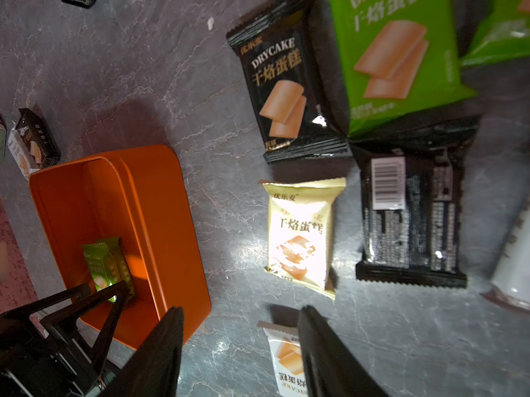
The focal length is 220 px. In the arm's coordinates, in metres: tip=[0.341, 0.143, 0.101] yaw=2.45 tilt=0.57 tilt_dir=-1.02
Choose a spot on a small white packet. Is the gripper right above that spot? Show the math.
Small white packet: pixel (283, 336)
Going straight down, the gripper lands at: (295, 244)
Offset right in the image ≈ -0.005 m
Offset up in the image ≈ -0.083 m
Image right, in the arm's axes = (cos(yaw), sin(yaw)) = (cos(2.45), sin(2.45)) = (-0.770, 0.638)
Image up, in the arm's axes = (-sin(yaw), cos(yaw)) = (-0.638, -0.770)
Move = offset right × image right + offset up × image up = -0.005 × (-0.770, 0.638) + (-0.083) × (-0.638, -0.770) = (0.057, 0.061) m
Target = tip + move = (0.341, 0.143) + (0.057, 0.061) = (0.398, 0.204) m
Length of the move = √(0.057² + 0.061²) = 0.083 m
Lined up (within 0.02 m)? 0.083 ≥ 0.02, so no
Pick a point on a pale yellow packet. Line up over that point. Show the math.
Pale yellow packet: pixel (300, 203)
Going straight down, the gripper lands at: (295, 244)
Offset right in the image ≈ 0.002 m
Offset up in the image ≈ 0.029 m
Image right, in the arm's axes = (cos(yaw), sin(yaw)) = (cos(2.45), sin(2.45)) = (-0.770, 0.638)
Image up, in the arm's axes = (-sin(yaw), cos(yaw)) = (-0.638, -0.770)
Move = offset right × image right + offset up × image up = 0.002 × (-0.770, 0.638) + 0.029 × (-0.638, -0.770) = (-0.020, -0.021) m
Target = tip + move = (0.341, 0.143) + (-0.020, -0.021) = (0.321, 0.122) m
Length of the move = √((-0.020)² + (-0.021)²) = 0.029 m
Lined up already (within 0.02 m)? 0.029 ≥ 0.02, so no
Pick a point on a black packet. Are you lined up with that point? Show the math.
Black packet: pixel (411, 163)
Going straight down, the gripper lands at: (295, 244)
Offset right in the image ≈ 0.056 m
Offset up in the image ≈ 0.058 m
Image right, in the arm's axes = (cos(yaw), sin(yaw)) = (cos(2.45), sin(2.45)) = (-0.770, 0.638)
Image up, in the arm's axes = (-sin(yaw), cos(yaw)) = (-0.638, -0.770)
Move = offset right × image right + offset up × image up = 0.056 × (-0.770, 0.638) + 0.058 × (-0.638, -0.770) = (-0.080, -0.009) m
Target = tip + move = (0.341, 0.143) + (-0.080, -0.009) = (0.261, 0.134) m
Length of the move = √((-0.080)² + (-0.009)²) = 0.081 m
Lined up (within 0.02 m)? 0.081 ≥ 0.02, so no
